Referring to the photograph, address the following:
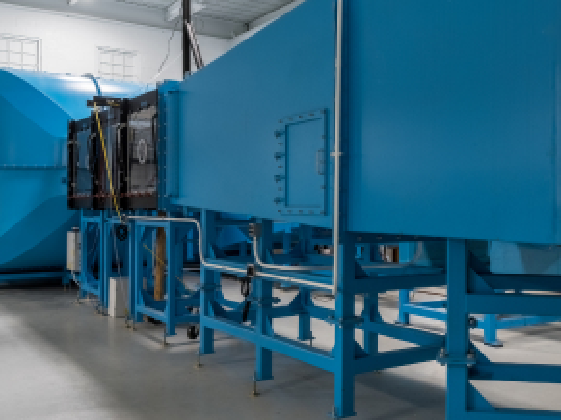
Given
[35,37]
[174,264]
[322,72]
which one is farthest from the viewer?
[35,37]

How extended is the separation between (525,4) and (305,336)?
379 centimetres

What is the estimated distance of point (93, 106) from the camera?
23.9 ft

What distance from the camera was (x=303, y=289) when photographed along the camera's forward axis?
15.8 ft

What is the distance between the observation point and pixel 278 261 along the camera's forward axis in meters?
5.03

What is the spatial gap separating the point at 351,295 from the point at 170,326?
101 inches

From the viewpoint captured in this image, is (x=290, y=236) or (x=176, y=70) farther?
(x=176, y=70)

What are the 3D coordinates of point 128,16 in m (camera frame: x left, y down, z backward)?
(2.79, -3.64, -13.29)

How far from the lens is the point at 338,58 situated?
294cm

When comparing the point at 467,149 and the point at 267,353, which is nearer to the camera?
the point at 467,149

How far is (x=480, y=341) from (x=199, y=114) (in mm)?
2796

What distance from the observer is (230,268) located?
4.57 m

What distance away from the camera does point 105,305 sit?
7329 mm

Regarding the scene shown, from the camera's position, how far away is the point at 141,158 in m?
5.99

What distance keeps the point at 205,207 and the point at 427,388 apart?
1857 millimetres

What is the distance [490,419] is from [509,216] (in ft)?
2.92

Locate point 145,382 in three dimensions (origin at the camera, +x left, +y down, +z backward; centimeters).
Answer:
(79, 103, -464)

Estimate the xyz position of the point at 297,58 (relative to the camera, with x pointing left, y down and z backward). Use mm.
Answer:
(-88, -755, -3433)

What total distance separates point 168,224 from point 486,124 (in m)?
3.73

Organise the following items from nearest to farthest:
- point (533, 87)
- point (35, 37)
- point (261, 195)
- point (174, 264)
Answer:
point (533, 87)
point (261, 195)
point (174, 264)
point (35, 37)

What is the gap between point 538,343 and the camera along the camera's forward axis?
529 cm

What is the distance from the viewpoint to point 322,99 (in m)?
3.16

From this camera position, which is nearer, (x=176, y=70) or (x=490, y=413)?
(x=490, y=413)
